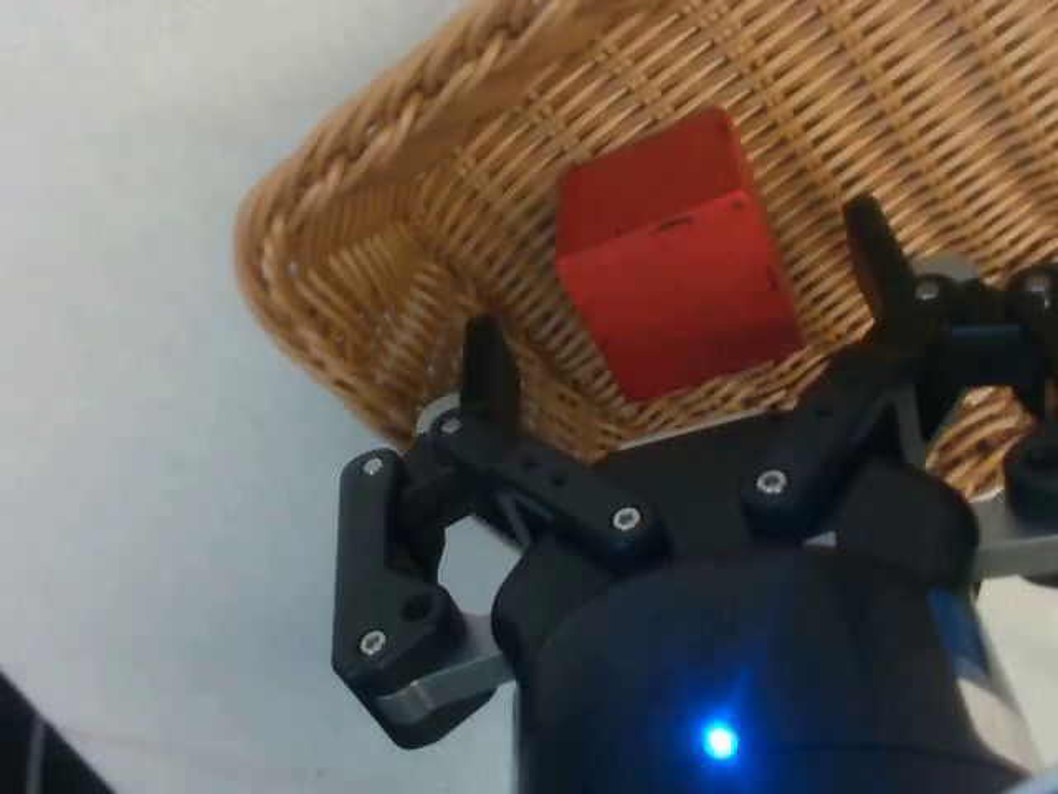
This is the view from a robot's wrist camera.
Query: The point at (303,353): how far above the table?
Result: around 6.3 centimetres
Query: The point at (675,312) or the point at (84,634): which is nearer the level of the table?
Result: the point at (84,634)
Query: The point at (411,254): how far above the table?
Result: around 1.8 centimetres
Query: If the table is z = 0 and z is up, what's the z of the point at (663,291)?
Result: around 6.8 centimetres
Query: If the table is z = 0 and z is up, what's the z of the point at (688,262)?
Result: around 6.8 centimetres
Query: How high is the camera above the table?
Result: around 27.5 centimetres
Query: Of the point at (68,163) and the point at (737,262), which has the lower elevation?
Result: the point at (68,163)
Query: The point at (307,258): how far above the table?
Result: around 5.4 centimetres
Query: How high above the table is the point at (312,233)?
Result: around 5.6 centimetres
